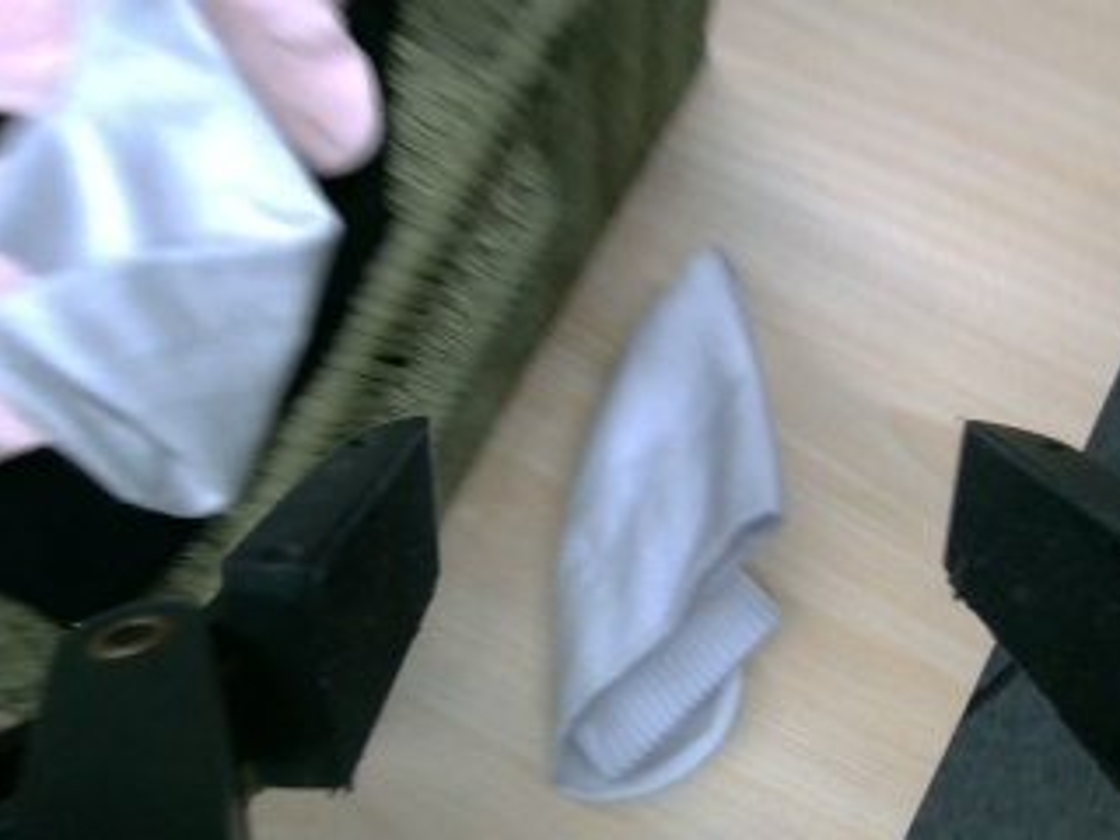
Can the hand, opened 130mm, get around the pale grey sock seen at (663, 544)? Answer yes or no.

yes

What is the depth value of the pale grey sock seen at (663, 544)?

9.4in

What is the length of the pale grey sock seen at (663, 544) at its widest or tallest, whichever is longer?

6.2in

